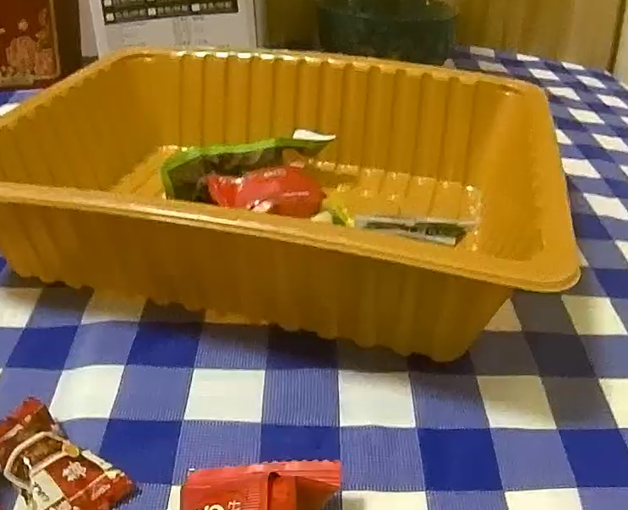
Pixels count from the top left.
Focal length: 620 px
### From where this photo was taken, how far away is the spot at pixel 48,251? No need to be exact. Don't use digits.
twenty-six centimetres

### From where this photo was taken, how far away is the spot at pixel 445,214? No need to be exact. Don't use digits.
thirty-five centimetres

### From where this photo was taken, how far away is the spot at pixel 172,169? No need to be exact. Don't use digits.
thirty centimetres

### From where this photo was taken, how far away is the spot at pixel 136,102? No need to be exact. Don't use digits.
forty centimetres

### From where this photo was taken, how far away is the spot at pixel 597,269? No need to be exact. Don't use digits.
thirty-one centimetres

